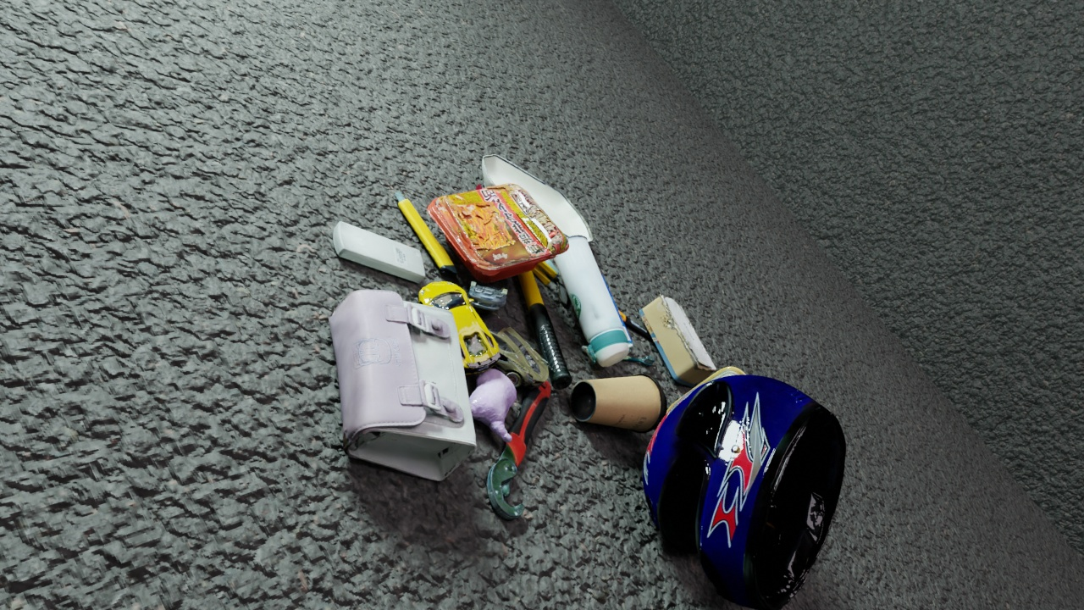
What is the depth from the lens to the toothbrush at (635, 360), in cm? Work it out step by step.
Edge pixels: (583, 351), (655, 360)
True size across the view ≈ 12.5 cm
Size in pixels = √((655 - 583)² + (360 - 351)²) = 73 px
Focal length ≈ 780 px
Distance = focal length · true size / size in pixels = 780 · 12.5 / 73 = 133.6 cm
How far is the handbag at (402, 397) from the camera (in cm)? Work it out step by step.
Edge pixels: (396, 293), (396, 470)
True size across the view ≈ 20.3 cm
Size in pixels = 470 - 293 = 177 px
Distance = focal length · true size / size in pixels = 780 · 20.3 / 177 = 89.5 cm
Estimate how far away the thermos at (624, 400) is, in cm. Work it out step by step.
Edge pixels: (571, 391), (666, 408)
True size across the view ≈ 14.6 cm
Size in pixels = √((666 - 571)² + (408 - 391)²) = 97 px
Distance = focal length · true size / size in pixels = 780 · 14.6 / 97 = 117.4 cm
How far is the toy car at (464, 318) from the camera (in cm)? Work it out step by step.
Edge pixels: (432, 281), (490, 366)
True size across the view ≈ 13.8 cm
Size in pixels = √((490 - 432)² + (366 - 281)²) = 103 px
Distance = focal length · true size / size in pixels = 780 · 13.8 / 103 = 104.5 cm
